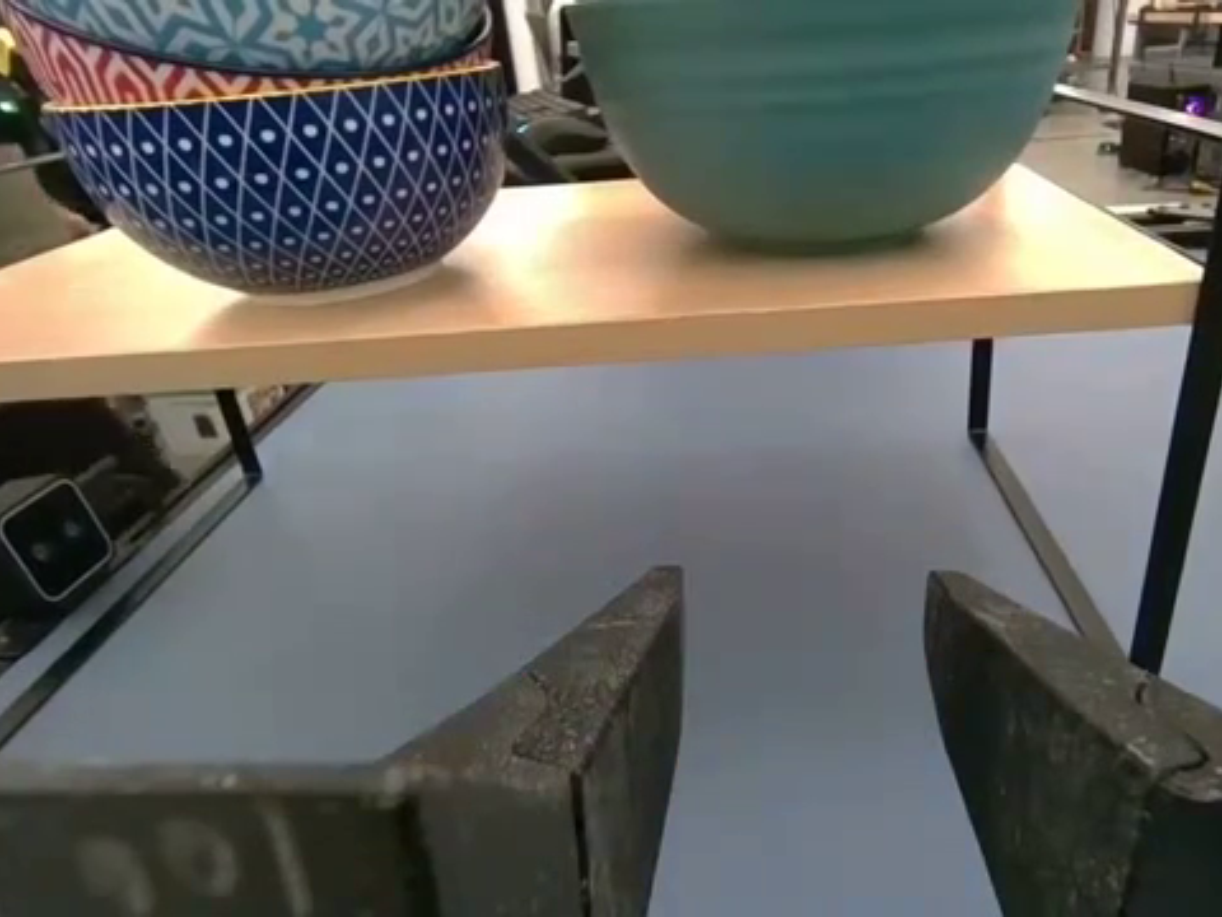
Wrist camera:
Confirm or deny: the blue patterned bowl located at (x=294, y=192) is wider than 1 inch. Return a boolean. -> True
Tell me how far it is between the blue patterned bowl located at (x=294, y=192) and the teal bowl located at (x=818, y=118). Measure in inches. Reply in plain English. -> The estimated distance from the teal bowl located at (x=818, y=118) to the blue patterned bowl located at (x=294, y=192) is 5.7 inches.
